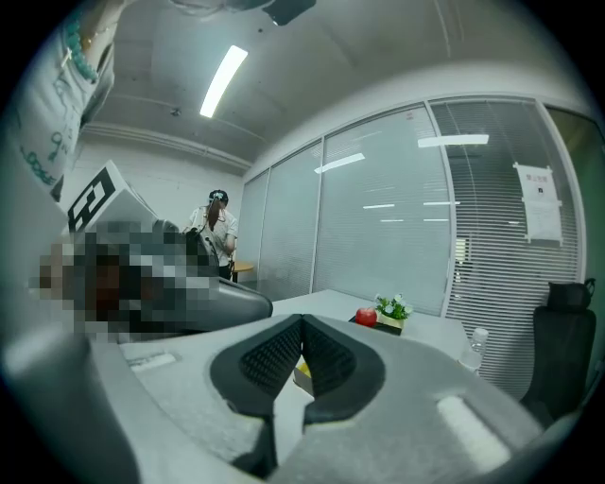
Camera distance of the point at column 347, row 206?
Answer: 4.0 feet
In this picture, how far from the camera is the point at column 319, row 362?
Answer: 0.3 feet
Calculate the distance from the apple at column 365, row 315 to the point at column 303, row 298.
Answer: 1.9 feet
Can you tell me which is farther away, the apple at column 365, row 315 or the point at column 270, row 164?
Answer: the point at column 270, row 164
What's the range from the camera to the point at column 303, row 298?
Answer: 3.2 feet
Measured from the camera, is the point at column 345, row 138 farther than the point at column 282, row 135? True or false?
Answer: false
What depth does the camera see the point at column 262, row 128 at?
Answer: 8.1 feet
